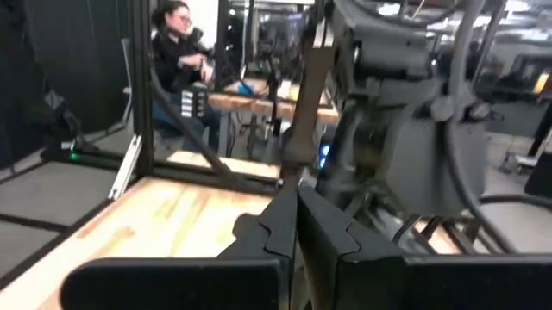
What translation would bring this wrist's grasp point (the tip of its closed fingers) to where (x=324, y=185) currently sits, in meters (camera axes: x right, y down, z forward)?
(0.032, 0.009, 0.130)

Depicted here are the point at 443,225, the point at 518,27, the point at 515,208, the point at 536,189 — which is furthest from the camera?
the point at 518,27

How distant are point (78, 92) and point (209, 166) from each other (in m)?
2.732

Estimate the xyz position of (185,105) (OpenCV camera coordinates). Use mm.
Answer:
(-583, -311, 1826)

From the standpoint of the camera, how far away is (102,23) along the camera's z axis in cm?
289.1

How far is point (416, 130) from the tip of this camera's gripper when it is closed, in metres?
0.088

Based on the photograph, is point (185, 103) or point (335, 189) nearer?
point (335, 189)

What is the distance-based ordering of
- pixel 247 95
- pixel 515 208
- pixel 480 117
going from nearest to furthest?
pixel 480 117 < pixel 247 95 < pixel 515 208

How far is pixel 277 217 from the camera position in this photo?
0.251 feet

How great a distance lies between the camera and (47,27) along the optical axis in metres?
2.347

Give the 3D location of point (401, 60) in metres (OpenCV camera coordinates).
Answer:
(0.100, -0.072, 0.218)

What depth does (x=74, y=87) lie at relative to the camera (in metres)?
2.689

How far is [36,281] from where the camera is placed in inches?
15.44

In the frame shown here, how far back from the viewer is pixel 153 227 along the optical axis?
0.525 meters

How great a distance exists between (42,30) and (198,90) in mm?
1667

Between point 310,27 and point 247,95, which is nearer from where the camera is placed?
point 310,27

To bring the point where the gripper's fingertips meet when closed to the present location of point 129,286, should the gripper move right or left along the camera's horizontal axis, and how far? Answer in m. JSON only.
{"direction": "left", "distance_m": 0.028}

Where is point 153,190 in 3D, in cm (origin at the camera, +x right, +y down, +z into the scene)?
(-27.8, 8.7, 64.5)

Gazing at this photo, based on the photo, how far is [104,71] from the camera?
302.3cm

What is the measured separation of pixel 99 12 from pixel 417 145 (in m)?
3.568

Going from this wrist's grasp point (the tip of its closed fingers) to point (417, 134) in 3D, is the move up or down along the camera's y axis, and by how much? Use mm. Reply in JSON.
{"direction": "up", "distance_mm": 29}

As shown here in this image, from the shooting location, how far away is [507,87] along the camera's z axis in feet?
13.332

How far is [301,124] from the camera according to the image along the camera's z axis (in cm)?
57.8

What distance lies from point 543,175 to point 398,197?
11.698 ft

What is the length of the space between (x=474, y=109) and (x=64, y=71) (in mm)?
3244

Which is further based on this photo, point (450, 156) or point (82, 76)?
point (82, 76)

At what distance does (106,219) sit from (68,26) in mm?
2841
